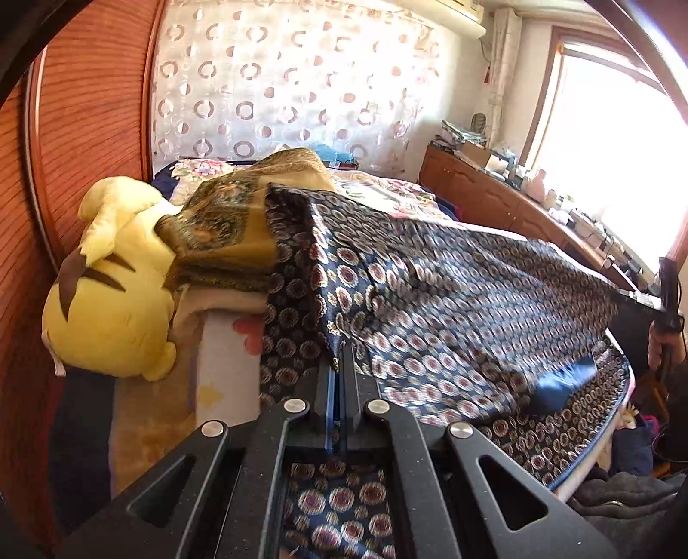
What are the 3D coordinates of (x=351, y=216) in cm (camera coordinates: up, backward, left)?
(6.2, -22.3, -1.2)

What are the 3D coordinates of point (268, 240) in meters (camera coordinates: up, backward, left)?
(0.037, -0.196, 0.052)

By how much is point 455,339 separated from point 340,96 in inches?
77.16

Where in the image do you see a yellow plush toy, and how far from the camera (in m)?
(111, 301), 0.259 m

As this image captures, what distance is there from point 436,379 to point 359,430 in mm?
112

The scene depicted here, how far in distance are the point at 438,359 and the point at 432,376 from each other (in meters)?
0.017

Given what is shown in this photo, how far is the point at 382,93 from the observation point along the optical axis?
5.099 ft

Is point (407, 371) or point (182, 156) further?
point (182, 156)

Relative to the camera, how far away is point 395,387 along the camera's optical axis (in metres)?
0.152

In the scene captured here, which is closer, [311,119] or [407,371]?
[407,371]

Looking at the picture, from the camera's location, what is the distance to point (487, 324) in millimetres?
207

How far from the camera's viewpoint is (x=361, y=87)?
4.945 ft

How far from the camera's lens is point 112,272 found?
11.13 inches

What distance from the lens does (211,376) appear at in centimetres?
15.9

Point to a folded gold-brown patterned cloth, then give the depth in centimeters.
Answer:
[228, 233], 22.7 centimeters

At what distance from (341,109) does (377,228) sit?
1.866 meters

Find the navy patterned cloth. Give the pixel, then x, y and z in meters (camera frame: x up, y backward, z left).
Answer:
[452,293], at (-0.004, -0.224, -0.104)

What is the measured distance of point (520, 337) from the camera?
0.203 meters

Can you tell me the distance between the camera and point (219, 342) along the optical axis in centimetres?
18.0

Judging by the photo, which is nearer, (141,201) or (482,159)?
(141,201)
